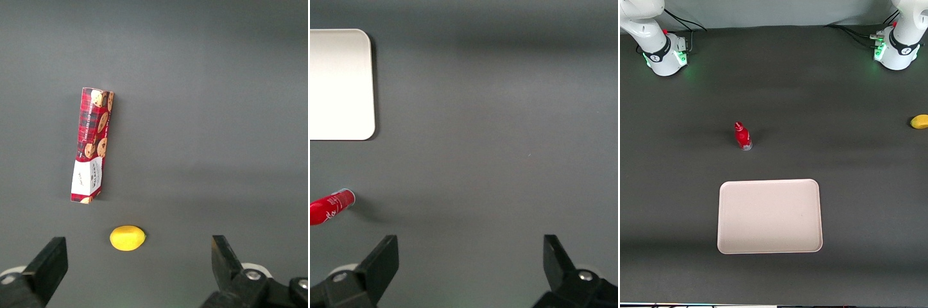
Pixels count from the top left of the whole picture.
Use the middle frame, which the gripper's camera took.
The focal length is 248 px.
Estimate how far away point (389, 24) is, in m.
0.594
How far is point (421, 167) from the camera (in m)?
0.638
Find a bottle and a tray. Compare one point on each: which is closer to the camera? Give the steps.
Bottle: pixel (319, 210), depth ≈ 53.2 cm
Tray: pixel (323, 83), depth ≈ 61.4 cm
Compare the depths: 53.2 < 61.4
Closer: bottle
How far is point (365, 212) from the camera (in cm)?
66.0
